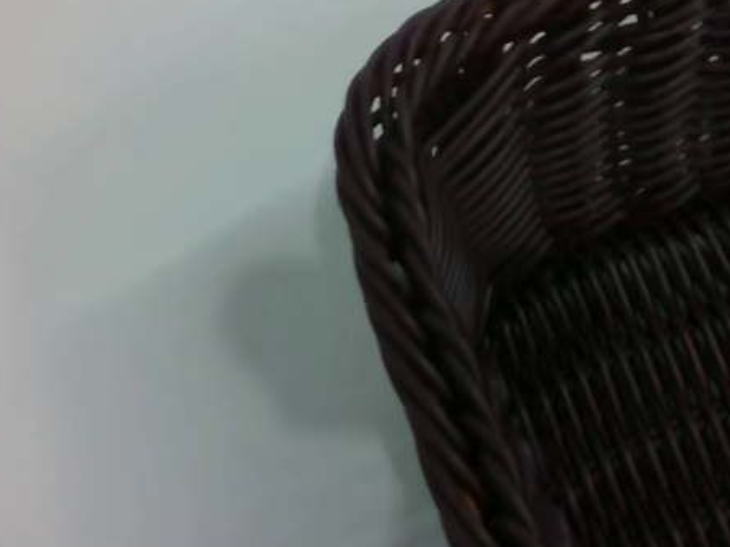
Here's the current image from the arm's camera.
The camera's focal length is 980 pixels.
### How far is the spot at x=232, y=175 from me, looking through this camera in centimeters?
32.9 centimetres, roughly.

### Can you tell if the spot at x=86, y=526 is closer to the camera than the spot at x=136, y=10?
Yes

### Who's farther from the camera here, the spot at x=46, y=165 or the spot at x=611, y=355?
The spot at x=46, y=165 is farther.

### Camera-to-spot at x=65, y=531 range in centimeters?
29.6 centimetres, roughly.

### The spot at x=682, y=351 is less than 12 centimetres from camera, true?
No

